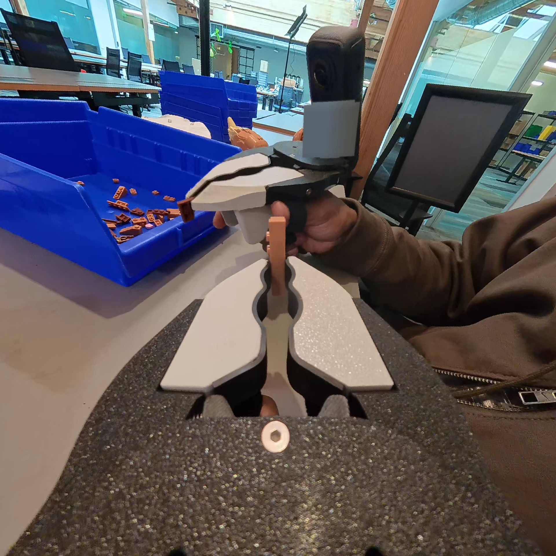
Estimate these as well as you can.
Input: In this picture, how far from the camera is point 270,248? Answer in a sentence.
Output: It's about 123 millimeters away.
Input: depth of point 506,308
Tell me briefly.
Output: Depth: 248 millimeters.
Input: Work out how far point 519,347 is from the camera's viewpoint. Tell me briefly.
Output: Maybe 204 millimeters.
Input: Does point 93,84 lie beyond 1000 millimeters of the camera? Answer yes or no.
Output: Yes
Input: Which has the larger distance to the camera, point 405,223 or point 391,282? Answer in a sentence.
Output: I think point 405,223.
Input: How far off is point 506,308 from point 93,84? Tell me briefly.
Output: Close to 2804 millimeters.
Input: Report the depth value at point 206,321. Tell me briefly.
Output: Somewhere near 84 millimeters.
